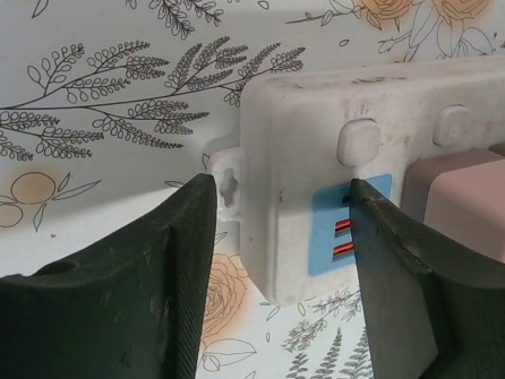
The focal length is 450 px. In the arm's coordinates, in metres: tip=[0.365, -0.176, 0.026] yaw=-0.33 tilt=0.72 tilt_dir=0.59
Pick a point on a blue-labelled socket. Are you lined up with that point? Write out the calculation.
Blue-labelled socket: at (338, 231)
Going straight down, the gripper lands at: (281, 185)
Gap right in the image: about 0.017 m
Gap up in the image: about -0.016 m
Image right, in the arm's axes = (cos(yaw), sin(yaw)) = (cos(-0.33), sin(-0.33)) = (0.946, -0.324)
Image up, in the arm's axes = (-sin(yaw), cos(yaw)) = (0.324, 0.946)
Move = gap right * image right + gap up * image up = 0.017 * (0.946, -0.324) + (-0.016) * (0.324, 0.946) = (0.011, -0.021) m
New position = tip + move = (0.365, -0.176) + (0.011, -0.021) = (0.376, -0.197) m
Length of the move = sqrt(0.011^2 + (-0.021)^2) = 0.024 m
Lined up (within 0.02 m)? 0.024 >= 0.02, so no
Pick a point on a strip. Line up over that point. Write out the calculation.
Strip: at (463, 100)
Going straight down, the gripper lands at: (281, 185)
Gap right in the image: about 0.069 m
Gap up in the image: about 0.025 m
Image right, in the arm's axes = (cos(yaw), sin(yaw)) = (cos(-0.33), sin(-0.33)) = (0.946, -0.324)
Image up, in the arm's axes = (-sin(yaw), cos(yaw)) = (0.324, 0.946)
Move = gap right * image right + gap up * image up = 0.069 * (0.946, -0.324) + 0.025 * (0.324, 0.946) = (0.073, 0.001) m
New position = tip + move = (0.365, -0.176) + (0.073, 0.001) = (0.438, -0.175) m
Length of the move = sqrt(0.073^2 + 0.001^2) = 0.073 m
Lined up before the move (within 0.02 m)? 0.073 >= 0.02, so no
